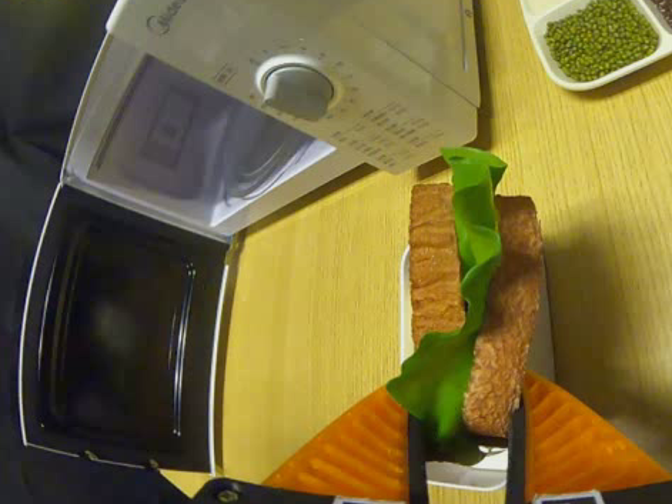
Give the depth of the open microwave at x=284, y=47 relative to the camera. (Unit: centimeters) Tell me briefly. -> Somewhere near 20.9 cm.
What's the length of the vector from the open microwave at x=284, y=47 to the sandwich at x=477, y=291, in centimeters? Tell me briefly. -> Around 17.0 cm.
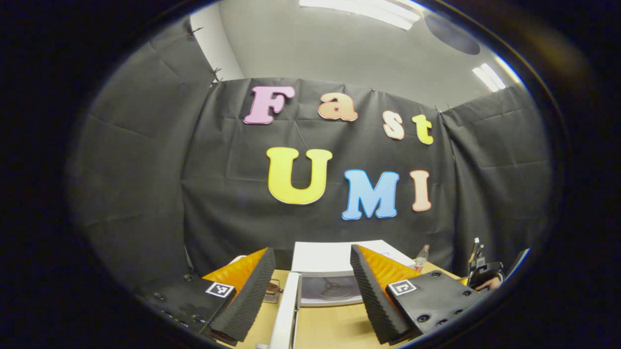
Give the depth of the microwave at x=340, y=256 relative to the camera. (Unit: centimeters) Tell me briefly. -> Somewhere near 50.8 cm.
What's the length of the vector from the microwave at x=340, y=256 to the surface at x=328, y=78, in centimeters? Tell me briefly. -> Around 254.5 cm.
